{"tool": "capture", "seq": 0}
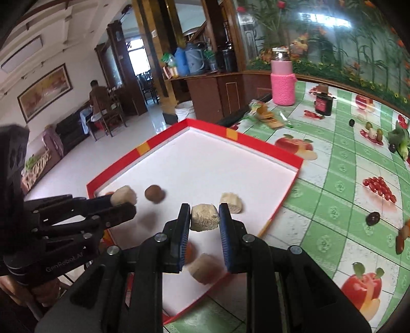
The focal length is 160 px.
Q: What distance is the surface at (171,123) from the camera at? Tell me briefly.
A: The surface at (171,123) is at a depth of 7.8 ft.
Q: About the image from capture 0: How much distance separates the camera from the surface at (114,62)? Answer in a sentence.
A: The estimated depth of the surface at (114,62) from the camera is 9.6 ft.
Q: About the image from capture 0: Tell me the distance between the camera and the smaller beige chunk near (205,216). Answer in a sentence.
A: The camera's distance to the smaller beige chunk near (205,216) comes out to 0.4 ft.
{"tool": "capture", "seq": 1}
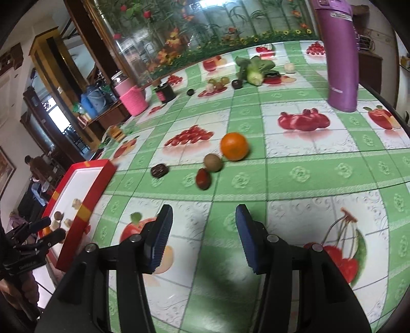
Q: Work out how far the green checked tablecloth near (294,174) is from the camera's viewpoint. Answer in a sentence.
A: The camera sees the green checked tablecloth near (294,174) at a depth of 0.5 ft.
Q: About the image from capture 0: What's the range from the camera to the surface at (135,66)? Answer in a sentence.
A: From the lens, the surface at (135,66) is about 11.0 ft away.
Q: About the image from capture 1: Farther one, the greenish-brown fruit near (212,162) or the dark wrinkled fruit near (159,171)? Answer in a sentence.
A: Measured from the camera, the farther of the greenish-brown fruit near (212,162) and the dark wrinkled fruit near (159,171) is the dark wrinkled fruit.
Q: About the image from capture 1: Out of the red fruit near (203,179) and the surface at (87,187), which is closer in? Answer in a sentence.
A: Checking the red fruit near (203,179) against the surface at (87,187), the one with less depth is the red fruit near (203,179).
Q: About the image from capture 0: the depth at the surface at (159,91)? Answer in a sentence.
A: The surface at (159,91) lies at roughly 6.9 ft from the camera.
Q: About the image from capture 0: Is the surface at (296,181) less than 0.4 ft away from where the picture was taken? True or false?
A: false
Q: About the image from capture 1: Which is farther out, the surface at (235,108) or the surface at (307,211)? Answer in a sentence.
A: Of the pair the surface at (235,108) and the surface at (307,211), the one farther out is the surface at (235,108).
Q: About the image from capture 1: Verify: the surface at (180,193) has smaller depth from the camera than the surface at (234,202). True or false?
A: false
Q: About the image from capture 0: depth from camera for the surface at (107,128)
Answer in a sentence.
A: The camera is separated from the surface at (107,128) by 8.8 ft.
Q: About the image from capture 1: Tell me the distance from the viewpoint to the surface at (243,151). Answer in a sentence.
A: From the lens, the surface at (243,151) is about 0.6 ft away.
